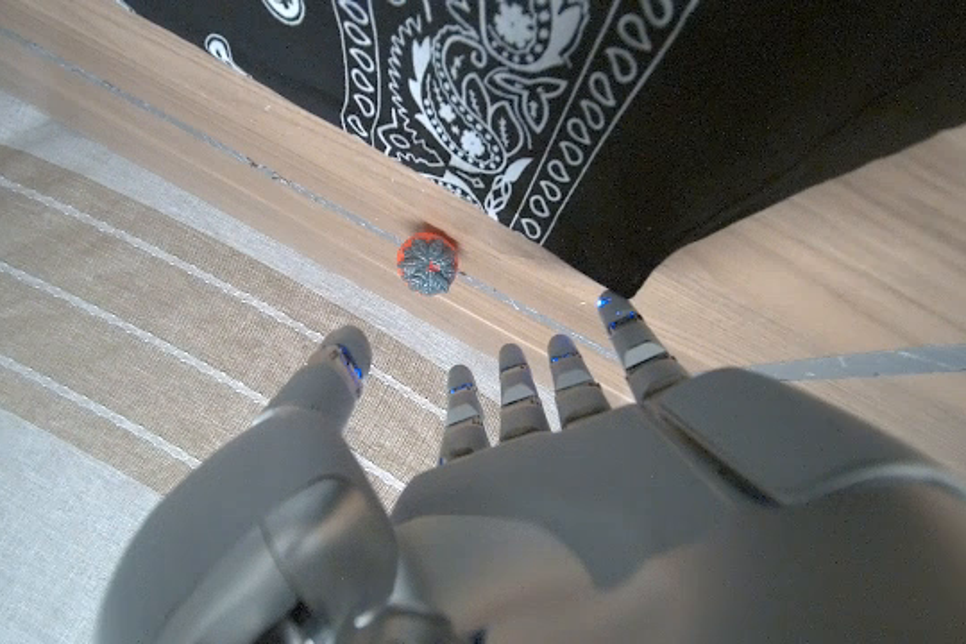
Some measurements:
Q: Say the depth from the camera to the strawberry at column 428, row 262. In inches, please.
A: ~10.5 inches.
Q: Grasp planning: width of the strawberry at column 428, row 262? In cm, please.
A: ~4.1 centimetres.
